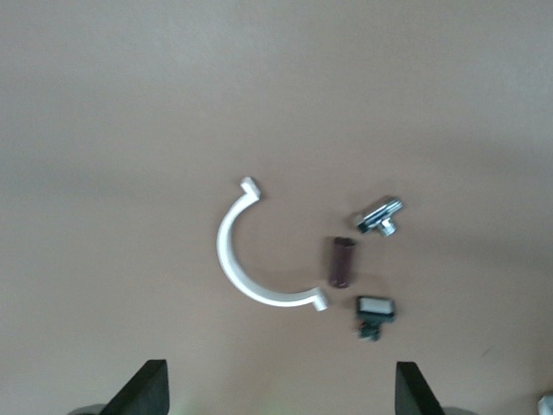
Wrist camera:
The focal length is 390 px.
the dark cylinder near (344, 246) sideways distance from gripper (cm; positive means right): 6
in-plane offset from the gripper's centerline to the metal fitting near (377, 217) (cm; positive means right and down): 10, -6
the dark cylinder near (344, 246) vertical offset from gripper line, tool frame (cm; count down as positive): -2
forward distance from fingertips along the gripper's axis to the metal fitting near (377, 217) (cm): 31
depth to the dark cylinder near (344, 246) (cm): 48
